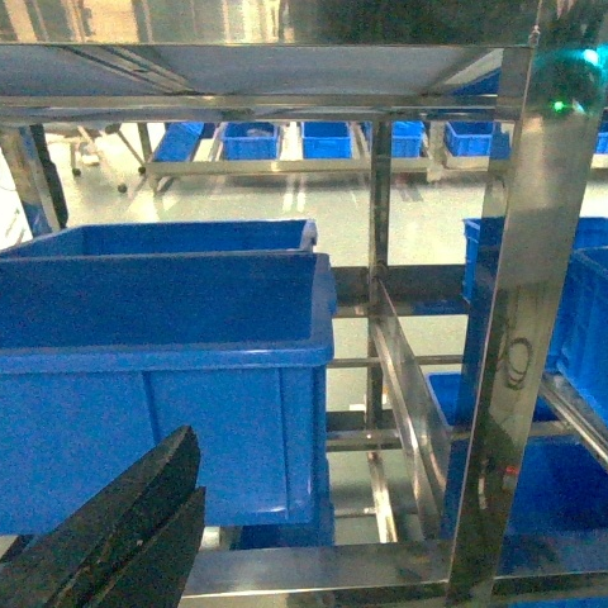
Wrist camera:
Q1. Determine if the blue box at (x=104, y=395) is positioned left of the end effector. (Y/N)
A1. Y

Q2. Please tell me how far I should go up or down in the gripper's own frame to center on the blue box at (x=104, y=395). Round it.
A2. down: 0.18 m

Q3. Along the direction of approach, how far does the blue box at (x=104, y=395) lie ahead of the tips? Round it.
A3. 0.23 m

